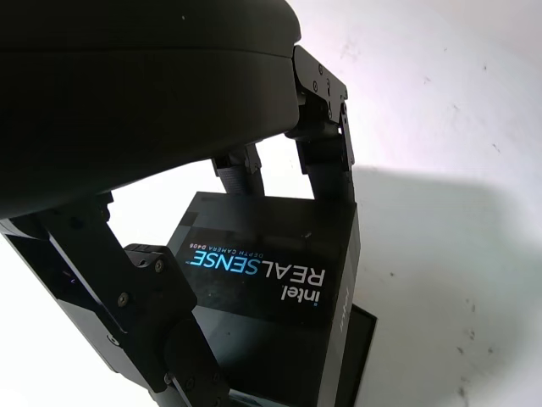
Check: the surface at (439, 181) nearer than 80 centimetres to camera? Write 1 for yes and 0 for no. Answer: 1
Check: the surface at (422, 60) nearer than 22 centimetres to camera? Write 1 for yes and 0 for no. Answer: 0
Check: the surface at (373, 73) nearer than 80 centimetres to camera? Write 1 for yes and 0 for no. Answer: 1
Check: the surface at (454, 20) nearer than 90 centimetres to camera? Write 1 for yes and 0 for no. Answer: 1
Check: the surface at (402, 135) nearer than 60 centimetres to camera? Write 1 for yes and 0 for no. Answer: 1
Check: the surface at (474, 303) nearer than 20 centimetres to camera? Write 1 for yes and 0 for no. Answer: 0
Is distance camera to the surface at (429, 49) smaller than 27 centimetres? Write 1 for yes and 0 for no. Answer: 0
For the log: distance between the surface at (429, 49) and the surface at (474, 303)? Give it in centimetres. Roughly is fine. Just the number. Answer: 25
